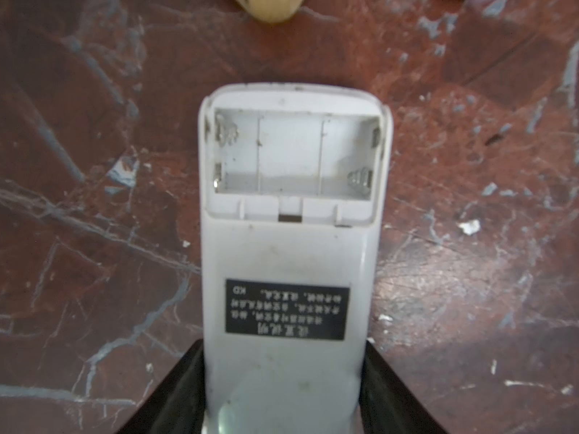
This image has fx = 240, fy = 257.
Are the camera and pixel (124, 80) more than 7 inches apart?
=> no
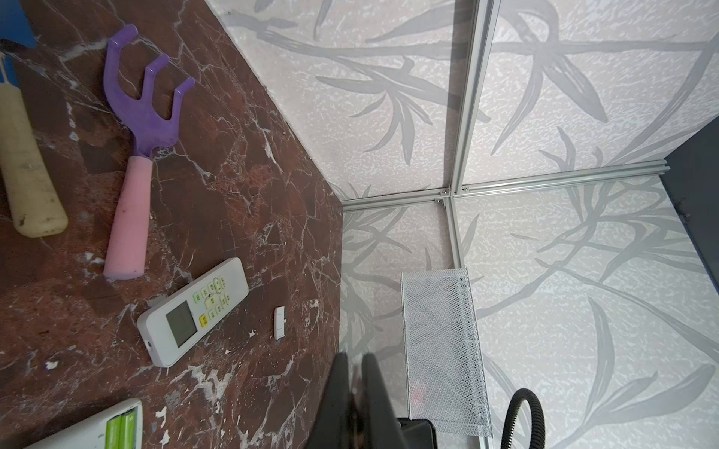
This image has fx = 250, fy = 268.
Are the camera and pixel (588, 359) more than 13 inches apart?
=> yes
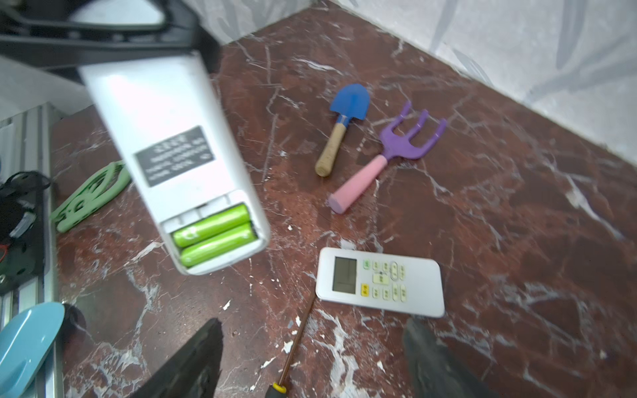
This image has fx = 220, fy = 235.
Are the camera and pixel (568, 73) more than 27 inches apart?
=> no
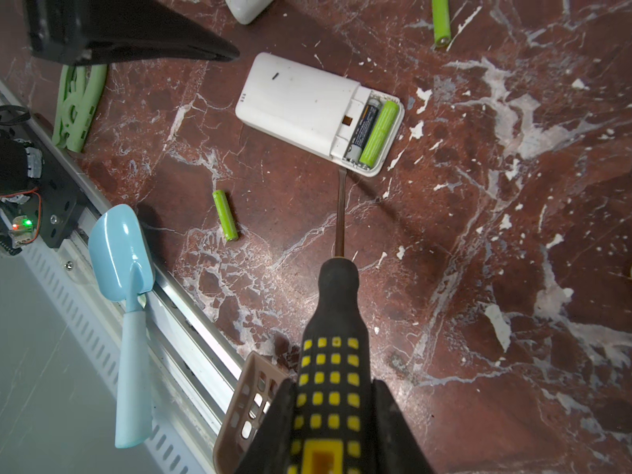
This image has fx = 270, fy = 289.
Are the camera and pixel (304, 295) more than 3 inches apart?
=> yes
